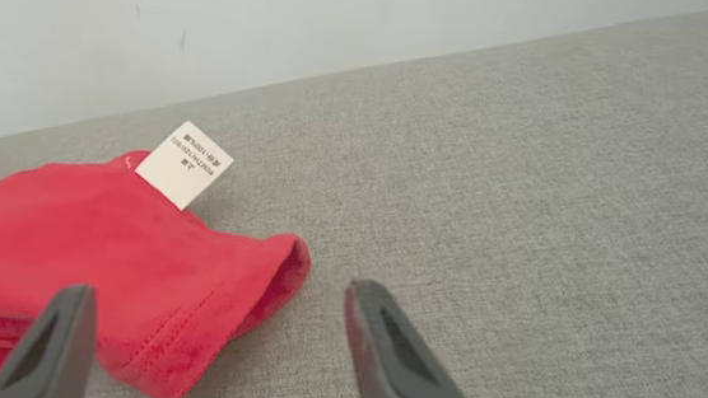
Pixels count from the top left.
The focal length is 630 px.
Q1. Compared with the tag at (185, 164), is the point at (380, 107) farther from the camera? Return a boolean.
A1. True

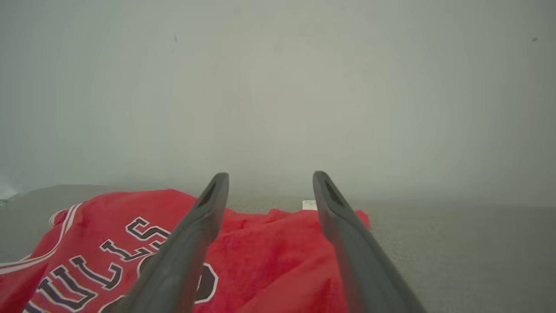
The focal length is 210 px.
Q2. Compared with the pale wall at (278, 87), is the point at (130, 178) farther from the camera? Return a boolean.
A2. True

